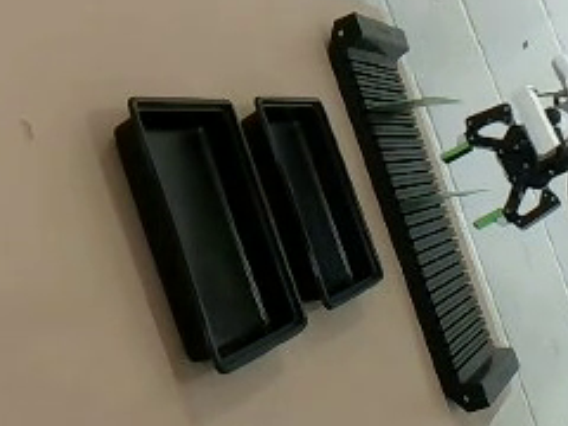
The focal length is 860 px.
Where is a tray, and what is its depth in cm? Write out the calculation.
Pixel: (204, 214)
Edge pixels: (166, 101), (254, 358)
Size in pixels = sqrt((254 - 166)^2 + (358 - 101)^2) = 272 px
Physical size: about 18.9 cm
Distance = focal length * physical size / size in pixels = 860 * 18.9 / 272 = 59.8 cm
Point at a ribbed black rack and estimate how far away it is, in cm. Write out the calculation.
Pixel: (365, 48)
Edge pixels: (355, 16), (489, 403)
Size in pixels = sqrt((489 - 355)^2 + (403 - 16)^2) = 410 px
Physical size: about 47.7 cm
Distance = focal length * physical size / size in pixels = 860 * 47.7 / 410 = 100.1 cm
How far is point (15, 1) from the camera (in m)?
0.51
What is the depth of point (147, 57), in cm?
62.7
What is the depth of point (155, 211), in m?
0.55
